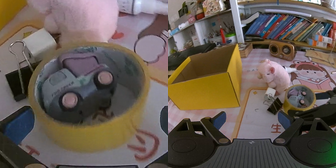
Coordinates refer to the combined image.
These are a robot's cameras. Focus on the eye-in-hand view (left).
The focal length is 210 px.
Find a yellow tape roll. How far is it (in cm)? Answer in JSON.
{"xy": [93, 136], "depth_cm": 13.0}
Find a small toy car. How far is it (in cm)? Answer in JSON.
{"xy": [79, 88], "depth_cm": 14.4}
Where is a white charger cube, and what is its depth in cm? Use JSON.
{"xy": [40, 43], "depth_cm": 20.2}
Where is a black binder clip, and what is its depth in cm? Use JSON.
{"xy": [17, 80], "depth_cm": 18.5}
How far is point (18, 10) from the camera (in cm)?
29.1
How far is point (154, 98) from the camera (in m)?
0.18
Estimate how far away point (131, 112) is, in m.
0.13
